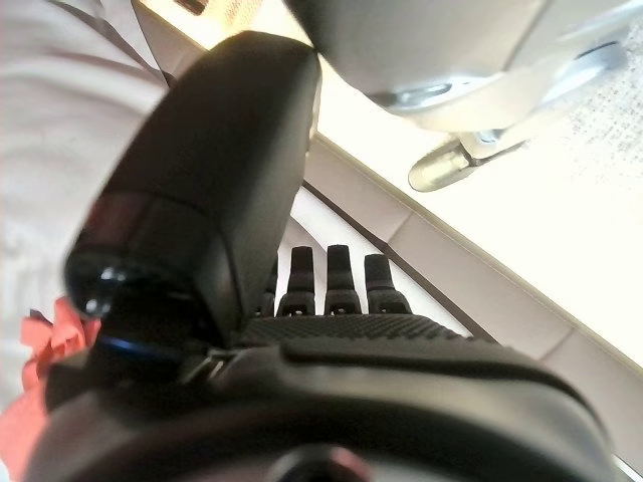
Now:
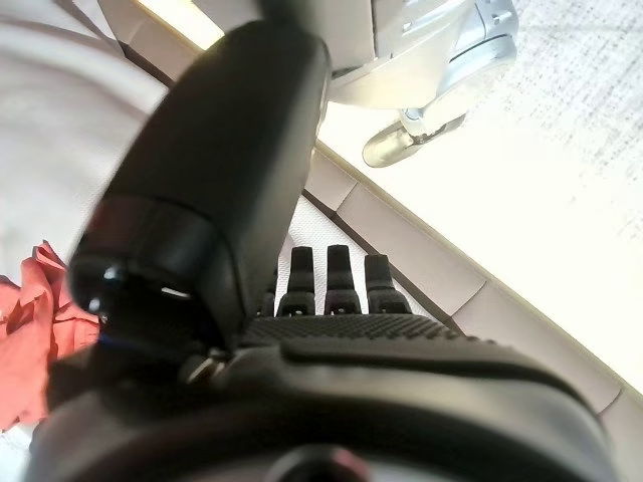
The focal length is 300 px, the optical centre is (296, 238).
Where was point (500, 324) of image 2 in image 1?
[587, 377]
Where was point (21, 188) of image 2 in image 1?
[61, 219]
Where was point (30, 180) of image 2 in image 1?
[70, 211]
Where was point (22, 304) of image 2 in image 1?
[54, 344]
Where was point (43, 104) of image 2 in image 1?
[86, 135]
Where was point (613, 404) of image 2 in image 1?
out of view
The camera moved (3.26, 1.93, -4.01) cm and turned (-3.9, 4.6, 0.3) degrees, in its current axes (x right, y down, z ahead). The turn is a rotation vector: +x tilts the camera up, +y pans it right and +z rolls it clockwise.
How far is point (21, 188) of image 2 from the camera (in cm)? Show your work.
Same point in image 1: (61, 219)
Lens distortion: small
With the camera's turn undone = (61, 219) rotated by (3.9, -4.6, -0.3) degrees = (17, 198)
Parallax in y = 198 − 188 = 10 px
Pixels from centre = 198 − 238 = -40 px
Depth = (focal length × move down − pixels from centre × move ahead) ÷ parallax = (300 × 1.93 − (-40) × (-4.01)) ÷ 10 = (579 − 160.4) ÷ 10 = 418.6 ÷ 10 = 41.9 cm
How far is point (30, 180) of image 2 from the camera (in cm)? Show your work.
Same point in image 1: (70, 211)
Lens distortion: small
With the camera's turn undone = (70, 211) rotated by (3.9, -4.6, -0.3) degrees = (27, 189)
Parallax in y = 189 − 180 = 9 px, too small to triangulate
Depth ≈ 41.0 cm
